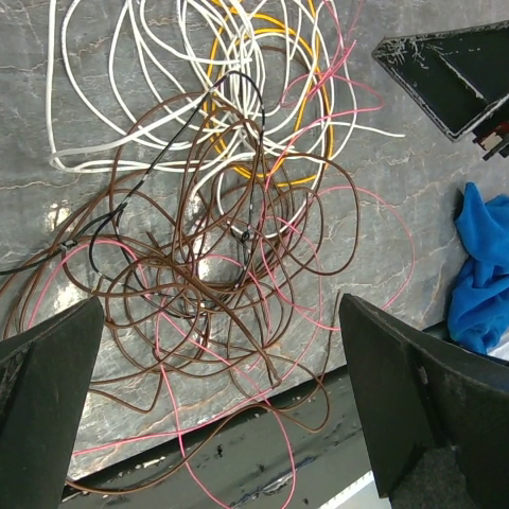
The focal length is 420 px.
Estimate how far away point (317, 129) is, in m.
0.306
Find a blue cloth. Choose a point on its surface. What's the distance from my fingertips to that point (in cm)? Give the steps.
Where the fingertips would meet: at (219, 308), depth ≈ 14.9 cm
Blue cloth: at (502, 286), depth ≈ 48.4 cm
Ahead = object depth − fingertip depth = 48.4 − 14.9 = 33.5 cm
Right of the fingertips ≈ 32.9 cm
Down from the fingertips ≈ 1.8 cm
Straight-line distance = √(ahead² + right² + down²) = √(33.5² + 32.9² + 1.8²) = 47.0 cm
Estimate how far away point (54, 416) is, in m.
0.107
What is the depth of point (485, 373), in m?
0.078
